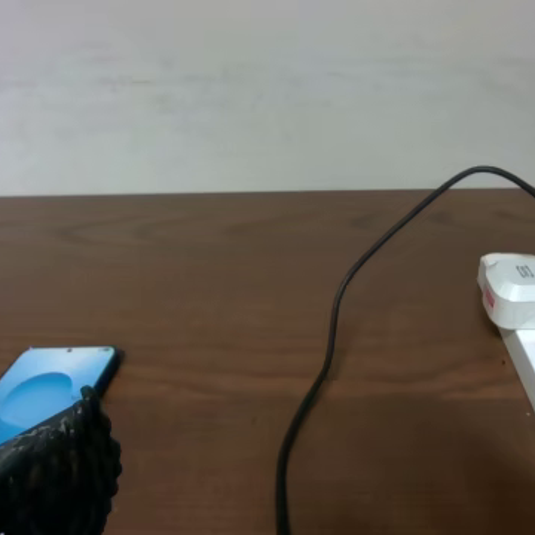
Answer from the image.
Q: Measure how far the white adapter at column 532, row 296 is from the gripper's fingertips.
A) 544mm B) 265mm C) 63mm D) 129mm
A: B
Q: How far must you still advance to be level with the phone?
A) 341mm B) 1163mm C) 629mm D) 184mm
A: D
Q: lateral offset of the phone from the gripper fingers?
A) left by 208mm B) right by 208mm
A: A
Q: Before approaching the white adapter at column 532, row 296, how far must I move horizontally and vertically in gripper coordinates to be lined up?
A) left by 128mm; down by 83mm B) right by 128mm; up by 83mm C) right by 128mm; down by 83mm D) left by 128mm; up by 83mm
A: C
